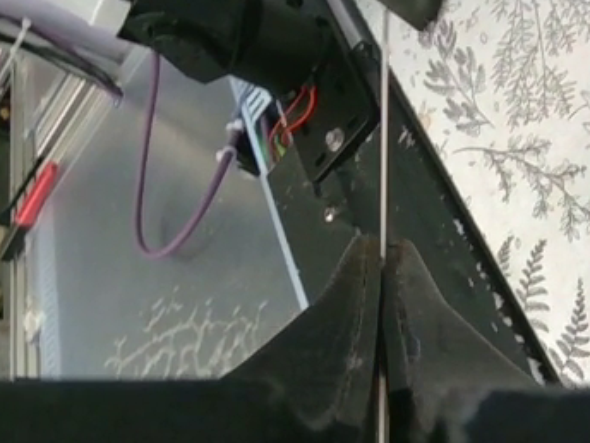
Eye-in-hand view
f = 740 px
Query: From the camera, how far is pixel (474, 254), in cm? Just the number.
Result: 38.1
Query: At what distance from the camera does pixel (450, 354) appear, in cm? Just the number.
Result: 8.5
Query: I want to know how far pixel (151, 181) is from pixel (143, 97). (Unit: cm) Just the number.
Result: 11.8
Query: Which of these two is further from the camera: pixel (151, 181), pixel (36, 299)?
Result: pixel (36, 299)
